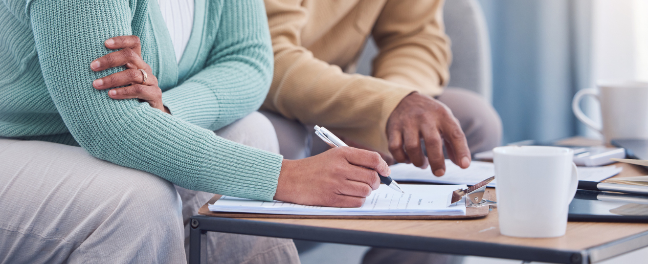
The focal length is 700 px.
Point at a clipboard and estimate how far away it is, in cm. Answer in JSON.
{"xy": [468, 213], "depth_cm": 75.7}
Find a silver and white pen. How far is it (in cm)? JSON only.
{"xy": [339, 143], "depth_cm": 85.5}
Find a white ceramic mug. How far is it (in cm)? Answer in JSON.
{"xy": [534, 189], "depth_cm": 66.5}
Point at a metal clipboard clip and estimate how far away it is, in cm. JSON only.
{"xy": [474, 194], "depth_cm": 84.2}
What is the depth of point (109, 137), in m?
0.817
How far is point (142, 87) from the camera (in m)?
0.834
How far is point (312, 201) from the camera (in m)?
0.796
